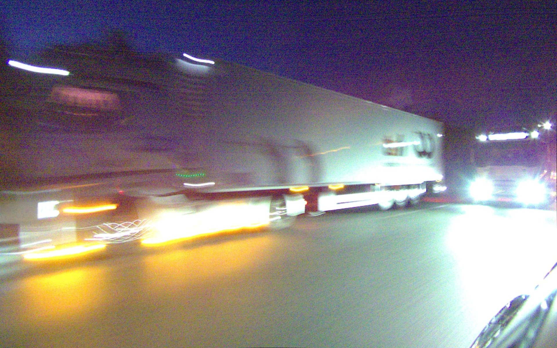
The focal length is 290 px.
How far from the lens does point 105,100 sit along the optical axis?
6.00 metres

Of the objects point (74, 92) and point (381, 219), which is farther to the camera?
point (381, 219)

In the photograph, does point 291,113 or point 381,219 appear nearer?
point 291,113

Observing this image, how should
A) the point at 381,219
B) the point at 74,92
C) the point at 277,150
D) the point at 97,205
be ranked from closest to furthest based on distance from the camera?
the point at 97,205 → the point at 74,92 → the point at 277,150 → the point at 381,219

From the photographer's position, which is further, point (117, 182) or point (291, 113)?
point (291, 113)

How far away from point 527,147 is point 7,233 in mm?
20606

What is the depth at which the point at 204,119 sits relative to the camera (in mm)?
6532

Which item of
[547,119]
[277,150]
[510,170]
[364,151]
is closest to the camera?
[277,150]

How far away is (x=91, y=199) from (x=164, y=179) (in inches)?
49.5

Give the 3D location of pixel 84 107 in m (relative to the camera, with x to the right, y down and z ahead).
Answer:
(-4.31, -1.38, 6.52)

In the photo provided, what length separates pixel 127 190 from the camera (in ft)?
17.3

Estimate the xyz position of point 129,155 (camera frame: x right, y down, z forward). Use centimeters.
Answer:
(-263, -26, 521)

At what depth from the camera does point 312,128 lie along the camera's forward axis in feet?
27.4

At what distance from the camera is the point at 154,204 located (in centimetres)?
553

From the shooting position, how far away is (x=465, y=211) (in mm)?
11094

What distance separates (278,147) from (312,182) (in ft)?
5.17

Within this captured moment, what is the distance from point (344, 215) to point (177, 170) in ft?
20.8

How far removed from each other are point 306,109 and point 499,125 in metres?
12.2

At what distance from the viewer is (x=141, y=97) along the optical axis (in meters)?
5.52

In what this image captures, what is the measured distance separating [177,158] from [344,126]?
18.3ft

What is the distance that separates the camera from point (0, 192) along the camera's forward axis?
9.10 meters

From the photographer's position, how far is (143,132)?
5.44 m

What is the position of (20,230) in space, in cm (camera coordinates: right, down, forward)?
(-662, 150, 750)
